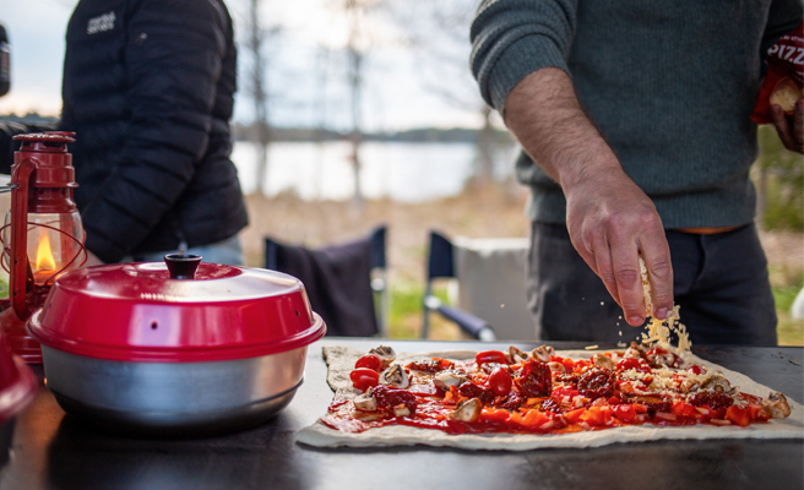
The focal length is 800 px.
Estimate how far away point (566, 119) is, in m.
1.012
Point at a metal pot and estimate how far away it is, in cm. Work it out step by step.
Position in the image: (175, 346)
Edges: (43, 348), (322, 333)
Size in pixels = sqrt((322 - 43)^2 + (348 - 333)^2) = 279 px
True size ≈ 24.5 cm
Depth = focal length * true size / size in pixels = 800 * 24.5 / 279 = 70.3 cm
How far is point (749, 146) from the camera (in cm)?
123.9
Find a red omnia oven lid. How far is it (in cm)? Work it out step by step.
Position in the image: (175, 314)
Edges: (36, 314), (320, 319)
Size in pixels = sqrt((320 - 36)^2 + (319 - 314)^2) = 284 px
True size ≈ 24.9 cm
Depth = focal length * true size / size in pixels = 800 * 24.9 / 284 = 70.1 cm
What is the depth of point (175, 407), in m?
0.697
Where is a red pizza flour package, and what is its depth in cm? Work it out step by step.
Position in the image: (782, 76)
Edges: (765, 123), (802, 22)
Size in pixels = sqrt((802 - 765)^2 + (123 - 22)^2) = 108 px
True size ≈ 14.9 cm
Depth = focal length * true size / size in pixels = 800 * 14.9 / 108 = 110.4 cm
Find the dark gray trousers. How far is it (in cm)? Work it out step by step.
Position in the image: (696, 282)
Edges: (527, 287), (770, 292)
Size in pixels = sqrt((770 - 527)^2 + (292 - 287)^2) = 243 px
True size ≈ 38.0 cm
Depth = focal length * true size / size in pixels = 800 * 38.0 / 243 = 125.1 cm
